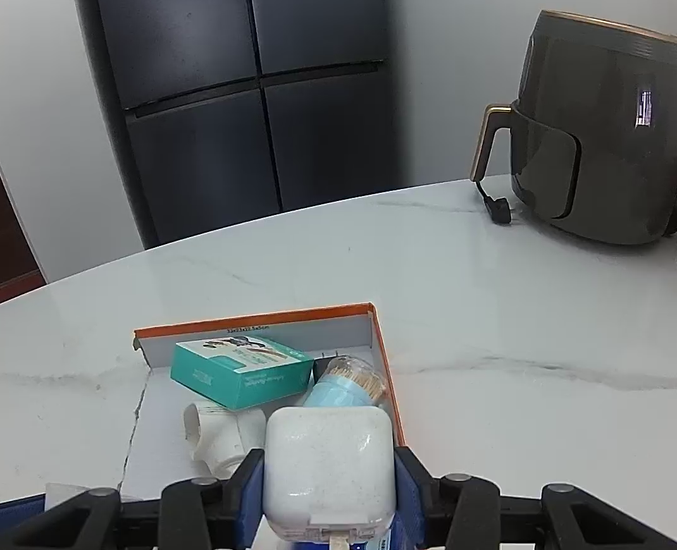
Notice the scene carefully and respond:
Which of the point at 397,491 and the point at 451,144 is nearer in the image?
the point at 397,491

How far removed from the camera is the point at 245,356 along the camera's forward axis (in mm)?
354

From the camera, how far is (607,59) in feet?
1.486

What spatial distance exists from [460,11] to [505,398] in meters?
1.028

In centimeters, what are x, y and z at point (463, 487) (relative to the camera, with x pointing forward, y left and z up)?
(9.1, -2.7, -4.4)

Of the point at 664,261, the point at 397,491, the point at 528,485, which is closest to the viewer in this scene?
the point at 397,491

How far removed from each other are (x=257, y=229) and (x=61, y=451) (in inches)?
16.02

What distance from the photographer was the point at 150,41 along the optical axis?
1.115 metres

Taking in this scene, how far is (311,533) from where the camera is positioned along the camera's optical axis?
4.41 inches

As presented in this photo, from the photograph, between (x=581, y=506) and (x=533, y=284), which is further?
(x=533, y=284)

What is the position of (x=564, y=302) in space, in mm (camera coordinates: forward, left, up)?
(483, -249, -23)

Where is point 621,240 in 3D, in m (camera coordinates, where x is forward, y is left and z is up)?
(0.544, -0.369, 0.058)

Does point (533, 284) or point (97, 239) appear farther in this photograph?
point (97, 239)

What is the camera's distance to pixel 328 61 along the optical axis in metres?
1.320

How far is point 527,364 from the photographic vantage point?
0.411 meters

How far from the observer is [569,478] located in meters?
0.306

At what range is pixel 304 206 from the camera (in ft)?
5.032

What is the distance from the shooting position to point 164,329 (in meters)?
0.422

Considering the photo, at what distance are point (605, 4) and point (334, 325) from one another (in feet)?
2.468

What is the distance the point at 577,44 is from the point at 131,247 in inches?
50.98

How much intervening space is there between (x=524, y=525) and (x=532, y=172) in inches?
23.25

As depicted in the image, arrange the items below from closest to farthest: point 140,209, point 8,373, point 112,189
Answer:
point 8,373, point 112,189, point 140,209

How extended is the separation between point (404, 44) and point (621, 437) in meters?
1.311
